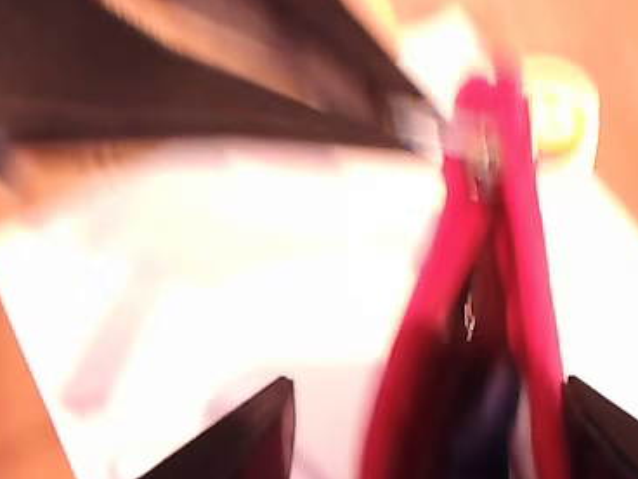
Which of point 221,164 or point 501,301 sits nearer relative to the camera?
point 501,301

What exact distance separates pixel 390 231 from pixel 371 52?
152 mm

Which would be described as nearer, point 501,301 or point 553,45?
point 501,301

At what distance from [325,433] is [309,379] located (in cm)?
1.9

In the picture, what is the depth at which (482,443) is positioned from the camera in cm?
12.8

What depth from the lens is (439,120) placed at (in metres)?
0.151

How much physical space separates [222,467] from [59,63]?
0.198ft

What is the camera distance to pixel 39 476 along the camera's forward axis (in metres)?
0.268

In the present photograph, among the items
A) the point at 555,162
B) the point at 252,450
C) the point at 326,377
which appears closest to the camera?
the point at 252,450

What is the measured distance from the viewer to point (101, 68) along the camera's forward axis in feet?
0.394

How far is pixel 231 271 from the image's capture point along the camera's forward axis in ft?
0.966

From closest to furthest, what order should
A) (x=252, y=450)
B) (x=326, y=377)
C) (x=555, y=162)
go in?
(x=252, y=450) → (x=326, y=377) → (x=555, y=162)

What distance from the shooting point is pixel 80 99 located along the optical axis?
11.7cm

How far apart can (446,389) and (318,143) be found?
0.051m

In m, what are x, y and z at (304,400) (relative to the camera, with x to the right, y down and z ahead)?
(-0.005, 0.054, 0.269)

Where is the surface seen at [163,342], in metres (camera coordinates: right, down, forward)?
(-0.054, 0.036, 0.284)

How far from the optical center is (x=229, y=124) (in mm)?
135

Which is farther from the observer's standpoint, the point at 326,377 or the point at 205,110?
the point at 326,377

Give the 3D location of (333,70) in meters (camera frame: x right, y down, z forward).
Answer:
(0.003, -0.032, 0.151)

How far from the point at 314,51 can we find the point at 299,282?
148mm

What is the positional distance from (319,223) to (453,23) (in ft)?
0.374

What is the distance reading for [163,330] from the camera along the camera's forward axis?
0.286 m

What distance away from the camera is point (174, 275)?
297 millimetres
